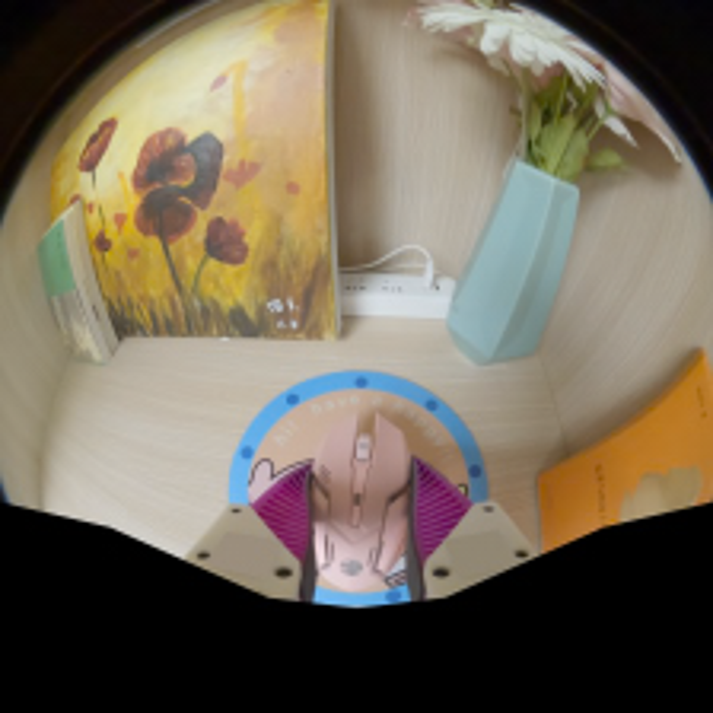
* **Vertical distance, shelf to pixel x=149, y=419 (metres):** 0.00
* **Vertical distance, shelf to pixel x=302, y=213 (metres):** 0.14
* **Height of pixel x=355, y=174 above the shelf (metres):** 0.14
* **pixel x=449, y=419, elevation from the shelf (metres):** 0.00
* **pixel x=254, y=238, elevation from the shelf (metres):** 0.12
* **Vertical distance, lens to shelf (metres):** 0.23
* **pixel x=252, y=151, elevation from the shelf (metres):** 0.19
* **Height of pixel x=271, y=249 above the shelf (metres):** 0.11
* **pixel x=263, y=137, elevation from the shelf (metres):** 0.20
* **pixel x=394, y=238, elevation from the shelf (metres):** 0.06
